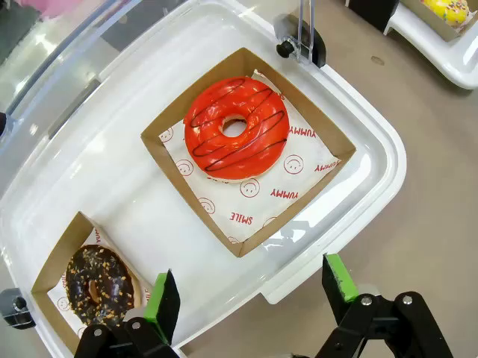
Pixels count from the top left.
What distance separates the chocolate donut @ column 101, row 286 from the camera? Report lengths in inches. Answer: 8.4 in
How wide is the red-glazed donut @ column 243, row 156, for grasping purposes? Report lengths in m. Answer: 0.087 m
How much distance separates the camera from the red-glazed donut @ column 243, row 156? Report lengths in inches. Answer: 8.5 in
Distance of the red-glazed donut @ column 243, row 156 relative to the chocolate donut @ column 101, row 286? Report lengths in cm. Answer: 17.4 cm
